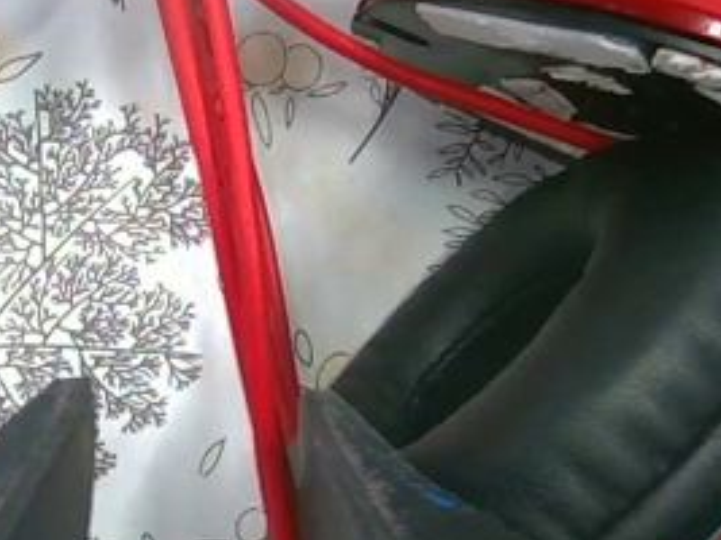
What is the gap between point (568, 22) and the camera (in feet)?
0.420

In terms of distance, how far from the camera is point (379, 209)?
0.661 ft

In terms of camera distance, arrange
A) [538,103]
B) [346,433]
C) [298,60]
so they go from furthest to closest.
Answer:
[298,60] > [538,103] > [346,433]

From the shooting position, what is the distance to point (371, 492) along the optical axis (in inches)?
4.04

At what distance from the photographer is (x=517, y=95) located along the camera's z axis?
16.4cm

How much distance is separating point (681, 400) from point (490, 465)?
0.022 metres

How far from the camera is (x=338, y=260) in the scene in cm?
19.9

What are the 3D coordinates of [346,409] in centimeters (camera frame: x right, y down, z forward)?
(-0.2, 1.7, 13.3)

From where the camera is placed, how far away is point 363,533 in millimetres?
94

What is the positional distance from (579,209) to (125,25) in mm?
90

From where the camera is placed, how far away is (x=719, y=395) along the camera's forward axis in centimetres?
12.5

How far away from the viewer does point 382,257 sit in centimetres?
20.1

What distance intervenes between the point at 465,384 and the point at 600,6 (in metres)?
0.056

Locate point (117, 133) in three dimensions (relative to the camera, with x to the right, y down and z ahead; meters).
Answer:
(-0.044, -0.025, 0.189)

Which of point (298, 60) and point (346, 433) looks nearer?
point (346, 433)

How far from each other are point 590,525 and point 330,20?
0.376ft

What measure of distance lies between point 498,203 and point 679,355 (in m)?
0.086

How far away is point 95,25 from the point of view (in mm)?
189

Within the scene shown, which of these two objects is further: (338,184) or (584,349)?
(338,184)

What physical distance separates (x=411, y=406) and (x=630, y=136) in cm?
4.9

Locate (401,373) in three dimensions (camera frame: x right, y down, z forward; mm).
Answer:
(6, 15, 157)

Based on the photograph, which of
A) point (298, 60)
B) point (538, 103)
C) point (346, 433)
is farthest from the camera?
point (298, 60)
